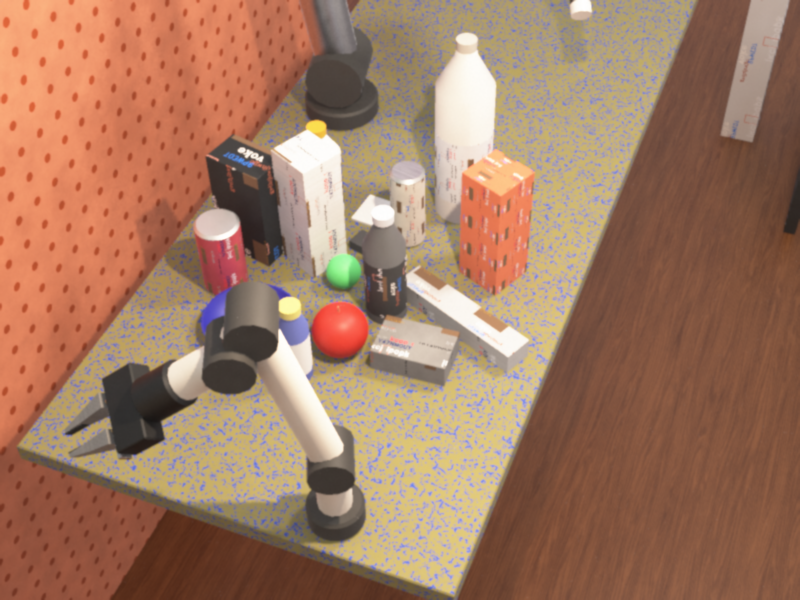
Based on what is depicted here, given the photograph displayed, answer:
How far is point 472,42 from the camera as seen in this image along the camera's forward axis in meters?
1.624

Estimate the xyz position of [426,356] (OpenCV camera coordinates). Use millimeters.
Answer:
(36, 77, 1583)

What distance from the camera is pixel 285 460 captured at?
1513 millimetres

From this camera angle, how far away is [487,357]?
162.5 cm

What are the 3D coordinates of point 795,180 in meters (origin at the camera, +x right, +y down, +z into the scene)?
(1.103, -0.333, 3.233)

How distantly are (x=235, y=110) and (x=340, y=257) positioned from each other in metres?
0.744

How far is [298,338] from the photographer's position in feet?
5.045

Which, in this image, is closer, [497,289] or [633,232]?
[497,289]

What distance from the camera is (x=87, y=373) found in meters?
1.623

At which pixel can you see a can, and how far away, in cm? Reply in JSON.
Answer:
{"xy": [408, 200], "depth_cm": 171.5}

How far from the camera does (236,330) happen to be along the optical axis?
114.9 cm

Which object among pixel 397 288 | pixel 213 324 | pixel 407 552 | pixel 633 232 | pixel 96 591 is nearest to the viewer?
pixel 213 324

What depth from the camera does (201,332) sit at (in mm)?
1673

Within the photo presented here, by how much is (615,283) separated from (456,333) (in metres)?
1.438

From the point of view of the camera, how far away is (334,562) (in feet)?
4.678

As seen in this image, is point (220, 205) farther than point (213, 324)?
Yes

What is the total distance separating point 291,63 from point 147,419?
4.726 ft

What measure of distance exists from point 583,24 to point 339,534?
121.2 cm
